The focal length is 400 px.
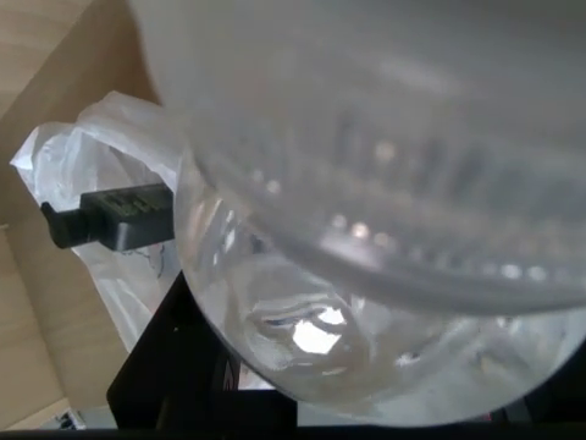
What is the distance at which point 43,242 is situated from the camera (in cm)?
57.9

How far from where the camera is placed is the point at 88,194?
14.37 inches

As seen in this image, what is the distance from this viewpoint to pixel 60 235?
33.7 cm

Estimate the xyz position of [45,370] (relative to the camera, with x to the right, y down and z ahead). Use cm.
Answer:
(-38.3, 23.5, 63.4)

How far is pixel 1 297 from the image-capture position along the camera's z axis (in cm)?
67.1

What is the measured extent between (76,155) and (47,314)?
365 millimetres

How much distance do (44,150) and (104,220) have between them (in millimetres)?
75

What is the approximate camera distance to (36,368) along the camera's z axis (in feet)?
2.129

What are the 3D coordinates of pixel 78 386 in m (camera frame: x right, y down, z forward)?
(-0.309, 0.242, 0.589)

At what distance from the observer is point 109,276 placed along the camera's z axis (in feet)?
1.509

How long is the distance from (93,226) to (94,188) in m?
0.070

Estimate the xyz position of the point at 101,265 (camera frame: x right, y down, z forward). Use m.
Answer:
(-0.214, 0.051, 0.457)

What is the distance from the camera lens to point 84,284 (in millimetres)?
537

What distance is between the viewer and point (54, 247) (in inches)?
22.26

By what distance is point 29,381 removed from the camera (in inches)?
26.33

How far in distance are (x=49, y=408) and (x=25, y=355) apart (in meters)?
0.095

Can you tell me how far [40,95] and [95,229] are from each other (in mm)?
240
